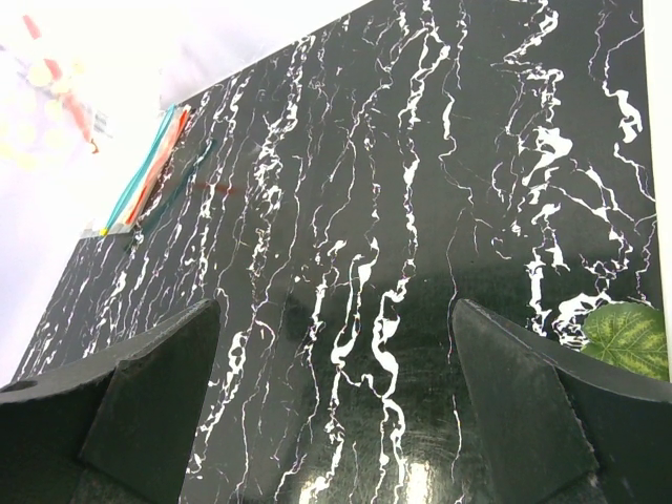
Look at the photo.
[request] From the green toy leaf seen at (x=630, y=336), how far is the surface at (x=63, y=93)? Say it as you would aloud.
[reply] forty-one inches
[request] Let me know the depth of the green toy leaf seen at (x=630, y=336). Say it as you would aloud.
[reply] nine inches
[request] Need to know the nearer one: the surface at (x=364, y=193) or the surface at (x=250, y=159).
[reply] the surface at (x=364, y=193)
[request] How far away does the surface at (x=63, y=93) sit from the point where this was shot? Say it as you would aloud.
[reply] thirty-four inches
